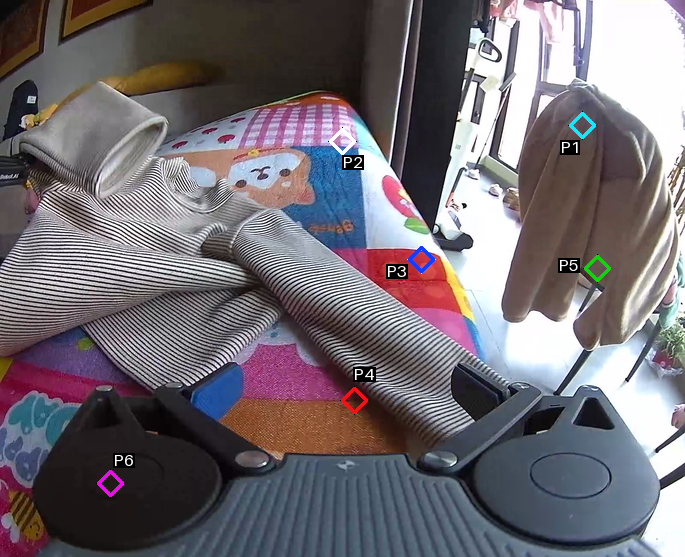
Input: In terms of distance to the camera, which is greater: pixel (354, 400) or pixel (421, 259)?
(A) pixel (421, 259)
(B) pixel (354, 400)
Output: (A) pixel (421, 259)
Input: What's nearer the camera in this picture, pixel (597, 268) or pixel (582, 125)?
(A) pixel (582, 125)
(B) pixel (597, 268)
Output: (A) pixel (582, 125)
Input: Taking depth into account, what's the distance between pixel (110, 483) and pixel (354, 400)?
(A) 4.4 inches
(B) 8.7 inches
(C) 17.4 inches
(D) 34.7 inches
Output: (B) 8.7 inches
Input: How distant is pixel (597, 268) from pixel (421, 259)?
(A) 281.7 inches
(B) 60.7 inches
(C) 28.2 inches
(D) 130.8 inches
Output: (C) 28.2 inches
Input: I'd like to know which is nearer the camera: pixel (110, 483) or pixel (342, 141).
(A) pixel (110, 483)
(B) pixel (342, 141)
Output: (A) pixel (110, 483)
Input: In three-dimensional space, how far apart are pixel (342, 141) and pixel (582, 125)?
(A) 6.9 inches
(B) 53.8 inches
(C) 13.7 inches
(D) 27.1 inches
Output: (D) 27.1 inches
